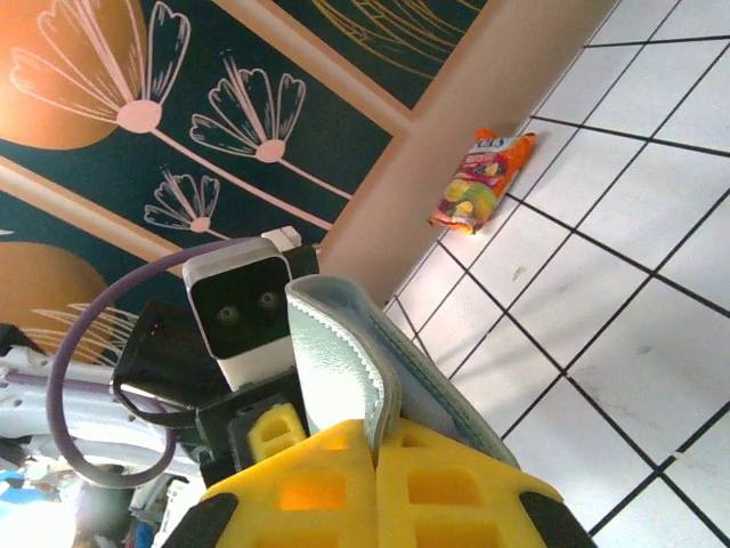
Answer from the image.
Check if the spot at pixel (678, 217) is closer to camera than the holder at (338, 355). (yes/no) No.
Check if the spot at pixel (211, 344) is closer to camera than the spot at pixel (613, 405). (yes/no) Yes.
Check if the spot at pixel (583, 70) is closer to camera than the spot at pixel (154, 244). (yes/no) Yes.
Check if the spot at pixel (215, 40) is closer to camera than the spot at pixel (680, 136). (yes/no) No.
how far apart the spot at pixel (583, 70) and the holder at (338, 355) 22.7 in.
